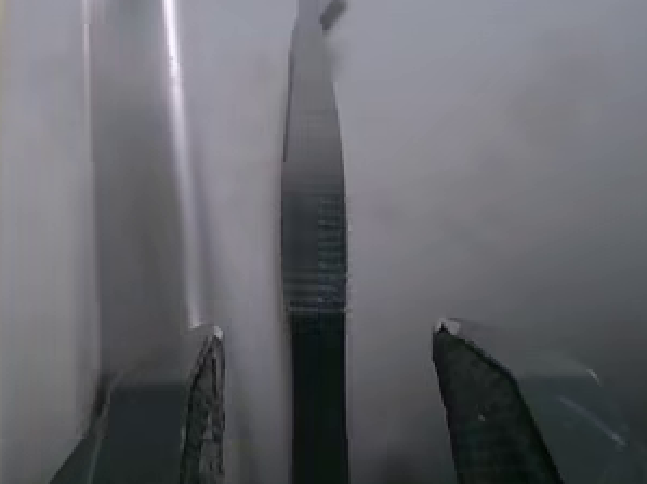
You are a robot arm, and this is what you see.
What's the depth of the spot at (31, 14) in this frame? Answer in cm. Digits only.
11.5

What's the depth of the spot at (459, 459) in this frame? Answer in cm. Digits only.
9.0

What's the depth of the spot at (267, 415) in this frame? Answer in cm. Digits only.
11.3

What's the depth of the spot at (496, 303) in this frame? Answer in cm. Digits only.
12.5

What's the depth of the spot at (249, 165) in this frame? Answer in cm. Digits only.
13.3

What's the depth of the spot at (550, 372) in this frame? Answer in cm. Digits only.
7.8

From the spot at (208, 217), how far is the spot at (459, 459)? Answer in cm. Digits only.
5.5

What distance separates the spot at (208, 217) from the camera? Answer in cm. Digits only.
12.6

